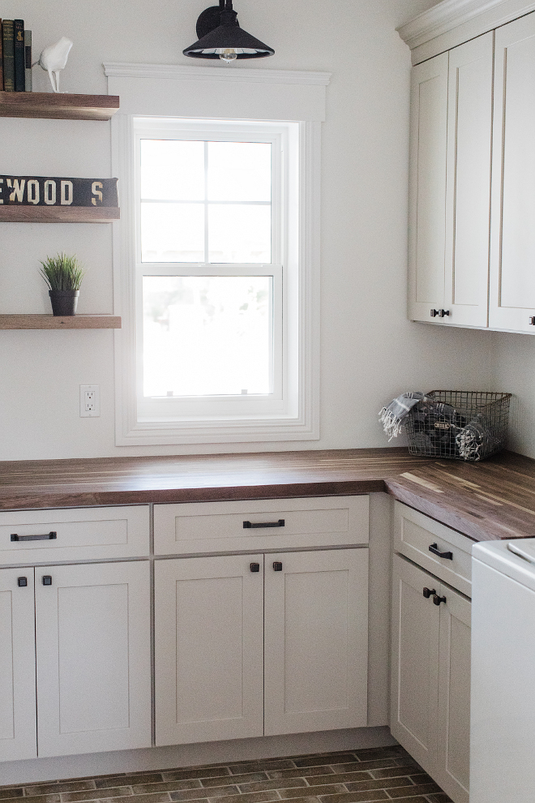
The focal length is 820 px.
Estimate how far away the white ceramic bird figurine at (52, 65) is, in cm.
262.1
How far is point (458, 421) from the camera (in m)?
2.914
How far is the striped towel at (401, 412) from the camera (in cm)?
298.0
